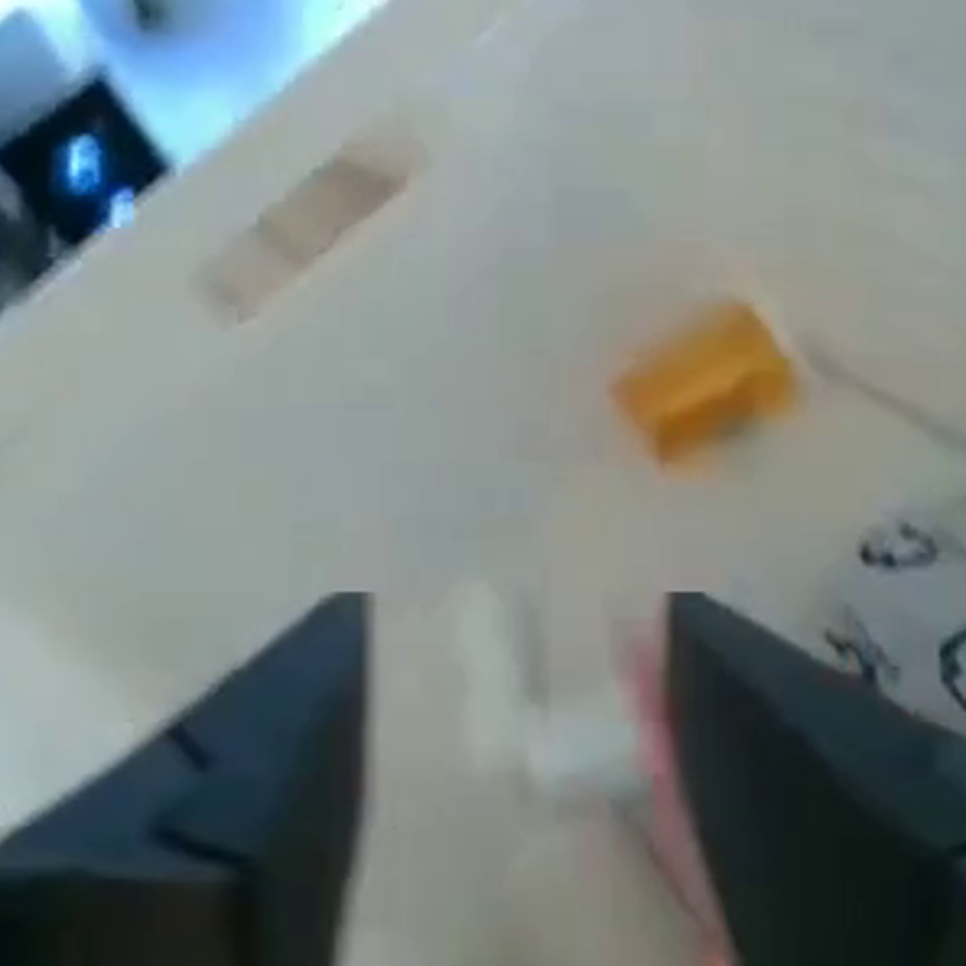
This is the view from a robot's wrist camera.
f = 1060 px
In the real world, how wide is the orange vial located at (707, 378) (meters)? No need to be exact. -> 0.05 m.
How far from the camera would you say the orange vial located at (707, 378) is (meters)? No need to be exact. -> 0.41 m.
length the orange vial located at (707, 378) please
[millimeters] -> 66 mm.
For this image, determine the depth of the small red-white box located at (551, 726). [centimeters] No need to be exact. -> 37 cm.
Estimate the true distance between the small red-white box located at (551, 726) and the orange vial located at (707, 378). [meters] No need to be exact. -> 0.15 m.
